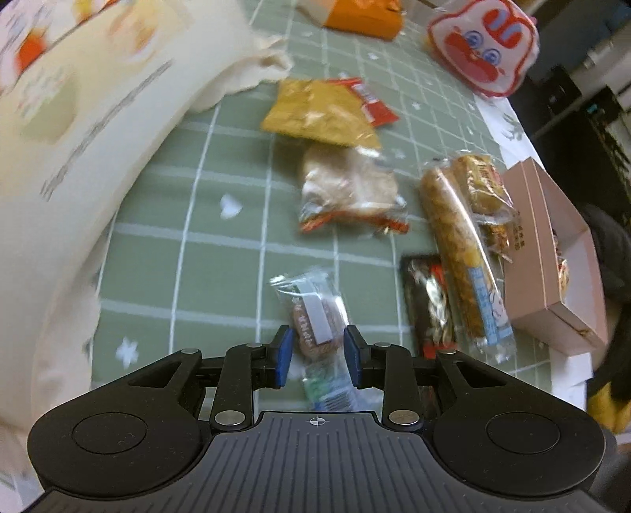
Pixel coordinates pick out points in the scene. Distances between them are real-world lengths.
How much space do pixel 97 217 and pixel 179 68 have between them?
0.115 m

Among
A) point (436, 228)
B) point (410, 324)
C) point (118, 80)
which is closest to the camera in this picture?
point (118, 80)

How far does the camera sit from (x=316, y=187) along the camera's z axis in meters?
0.194

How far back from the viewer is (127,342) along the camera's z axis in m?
0.138

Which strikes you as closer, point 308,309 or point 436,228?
point 308,309

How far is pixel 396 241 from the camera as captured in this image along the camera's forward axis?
232 mm

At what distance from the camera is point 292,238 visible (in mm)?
198

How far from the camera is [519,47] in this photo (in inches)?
13.40

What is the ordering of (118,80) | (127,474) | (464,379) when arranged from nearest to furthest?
(127,474) < (464,379) < (118,80)

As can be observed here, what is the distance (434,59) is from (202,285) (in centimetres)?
56.8

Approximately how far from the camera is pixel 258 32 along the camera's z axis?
279 millimetres

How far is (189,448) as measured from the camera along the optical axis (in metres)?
0.047

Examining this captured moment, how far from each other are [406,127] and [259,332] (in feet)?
0.885

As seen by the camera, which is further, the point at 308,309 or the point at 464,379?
the point at 308,309

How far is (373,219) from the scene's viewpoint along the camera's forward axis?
21.4cm

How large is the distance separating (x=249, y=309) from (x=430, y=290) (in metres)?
0.137

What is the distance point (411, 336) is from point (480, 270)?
0.079 metres

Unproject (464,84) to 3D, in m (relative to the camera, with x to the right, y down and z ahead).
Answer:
(0.285, -0.343, 0.445)

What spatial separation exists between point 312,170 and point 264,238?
0.058 metres

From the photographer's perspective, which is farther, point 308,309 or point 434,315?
point 434,315

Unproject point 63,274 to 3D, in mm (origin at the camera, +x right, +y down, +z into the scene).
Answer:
(-135, 7, 113)

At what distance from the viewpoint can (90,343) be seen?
128 millimetres

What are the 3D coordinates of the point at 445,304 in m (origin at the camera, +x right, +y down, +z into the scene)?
(0.102, 0.035, 0.218)
